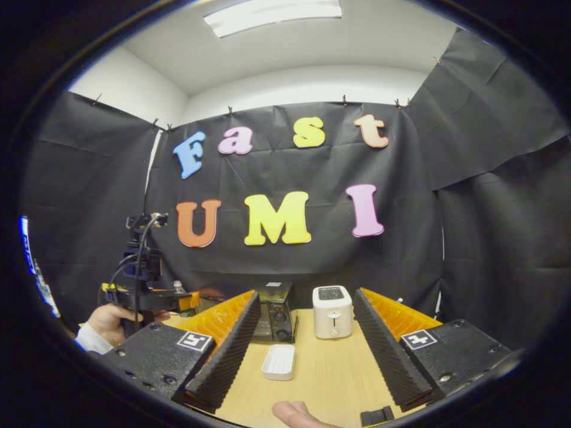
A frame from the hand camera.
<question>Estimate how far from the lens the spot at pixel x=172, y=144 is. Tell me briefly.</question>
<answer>Maybe 45.6 inches.</answer>
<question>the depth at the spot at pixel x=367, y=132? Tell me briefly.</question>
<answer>38.8 inches.</answer>
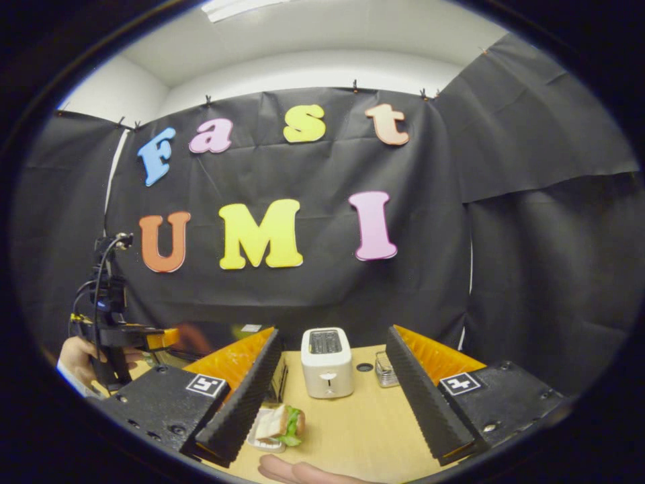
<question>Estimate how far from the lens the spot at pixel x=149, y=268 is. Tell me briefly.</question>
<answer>Maybe 31.0 inches.</answer>
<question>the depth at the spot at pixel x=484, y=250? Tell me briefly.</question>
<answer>26.8 inches.</answer>
